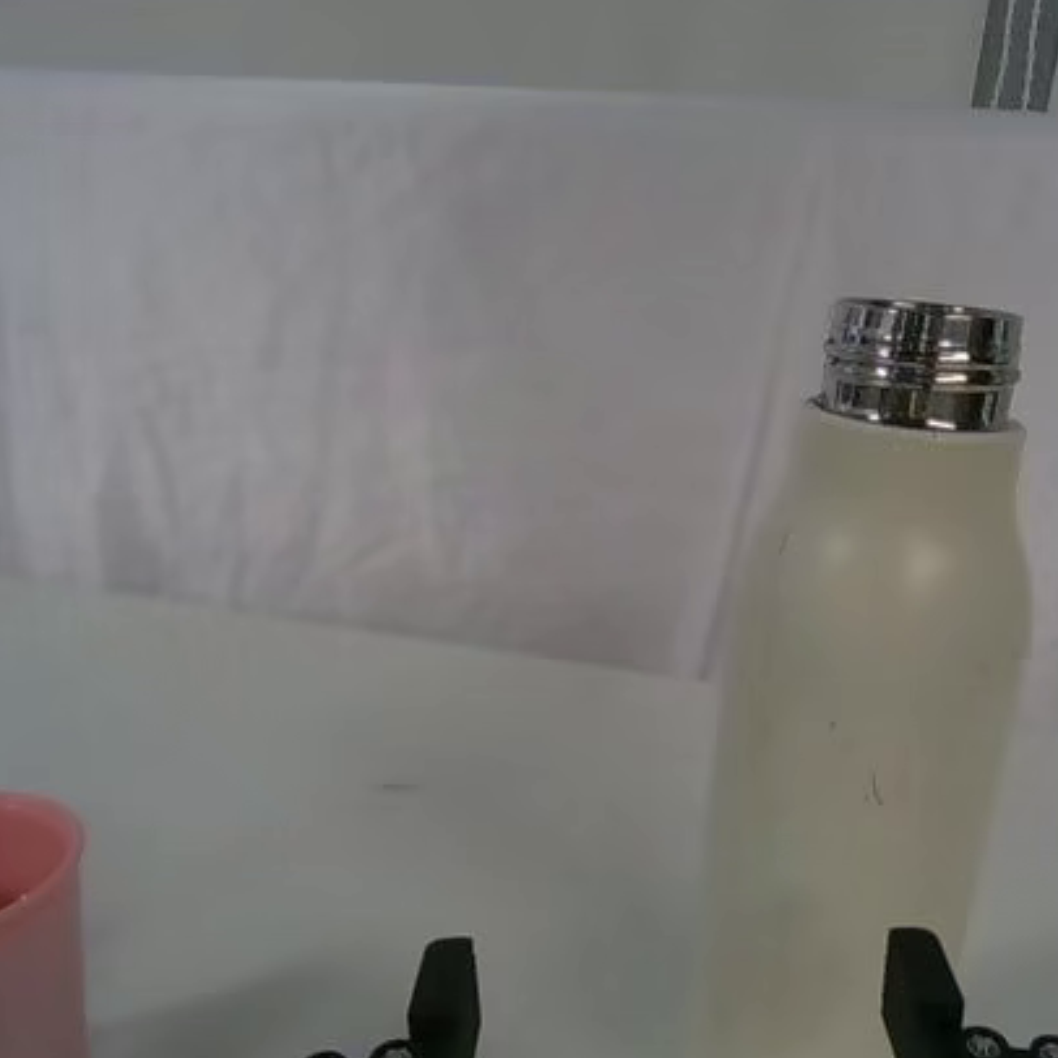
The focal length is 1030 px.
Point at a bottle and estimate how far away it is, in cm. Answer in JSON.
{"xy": [879, 616], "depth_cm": 20.2}
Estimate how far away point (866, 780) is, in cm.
21.0
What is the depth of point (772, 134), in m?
0.531
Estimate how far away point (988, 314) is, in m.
0.200
